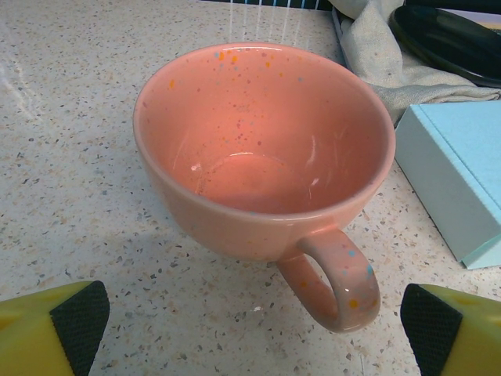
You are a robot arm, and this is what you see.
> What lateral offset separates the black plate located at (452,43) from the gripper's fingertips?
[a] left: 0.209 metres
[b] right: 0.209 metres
b
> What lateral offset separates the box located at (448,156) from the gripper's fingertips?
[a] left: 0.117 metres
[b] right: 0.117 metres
b
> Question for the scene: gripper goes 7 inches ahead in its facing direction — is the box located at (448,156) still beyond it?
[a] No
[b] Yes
a
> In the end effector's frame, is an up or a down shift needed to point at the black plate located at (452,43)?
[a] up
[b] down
a
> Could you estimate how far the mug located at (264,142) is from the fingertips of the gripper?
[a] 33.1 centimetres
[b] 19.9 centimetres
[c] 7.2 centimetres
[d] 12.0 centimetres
d
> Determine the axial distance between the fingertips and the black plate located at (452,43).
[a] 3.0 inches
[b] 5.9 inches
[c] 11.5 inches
c
